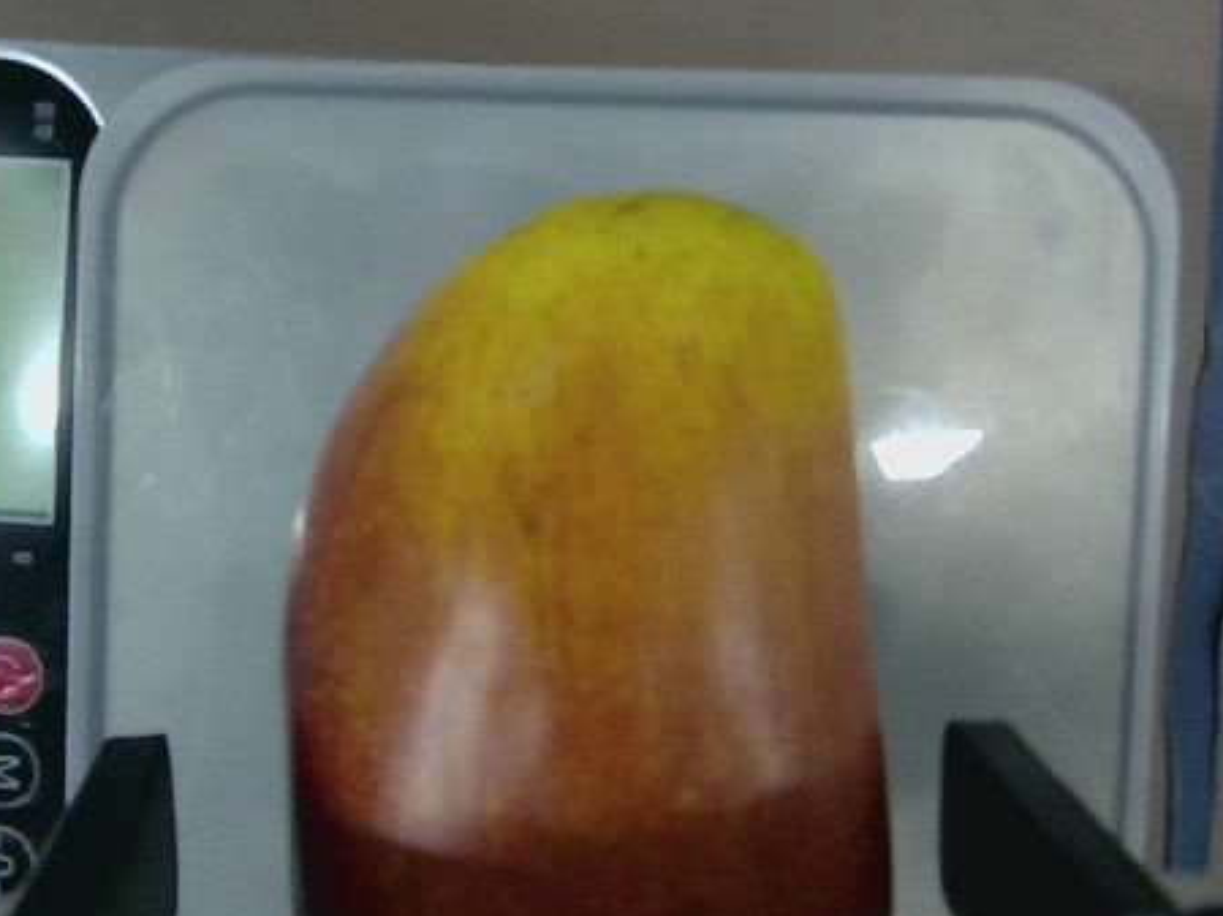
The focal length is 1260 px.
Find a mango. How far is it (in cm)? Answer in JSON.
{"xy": [596, 569], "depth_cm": 12.0}
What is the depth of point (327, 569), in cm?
13.1
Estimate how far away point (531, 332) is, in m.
0.127
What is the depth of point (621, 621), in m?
0.120
